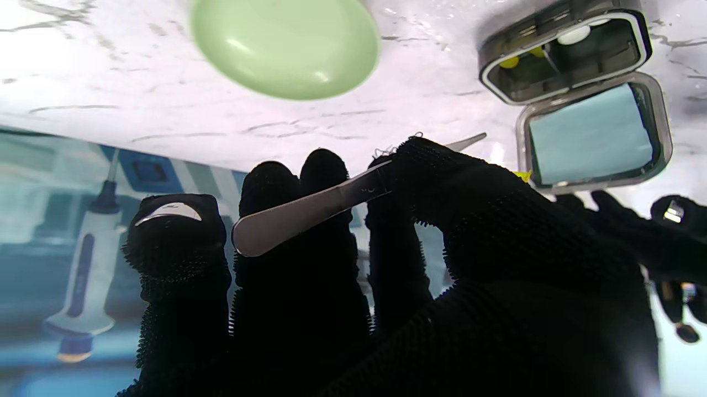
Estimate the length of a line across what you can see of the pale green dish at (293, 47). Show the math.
Physical span ~ 9.9 cm
Opposite edges: (201, 49), (379, 49)
Span in pixels = 379 - 201 = 178 px
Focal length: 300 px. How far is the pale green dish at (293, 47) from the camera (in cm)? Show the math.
Distance = focal length * physical span / span in pixels = 300 * 9.9 / 178 = 16.7 cm
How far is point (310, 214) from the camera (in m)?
0.098
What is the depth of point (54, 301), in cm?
42.0
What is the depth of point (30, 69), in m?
0.224
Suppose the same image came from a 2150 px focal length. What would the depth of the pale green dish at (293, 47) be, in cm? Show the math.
Distance = focal length * physical span / span in pixels = 2150 * 9.9 / 178 = 119.6 cm
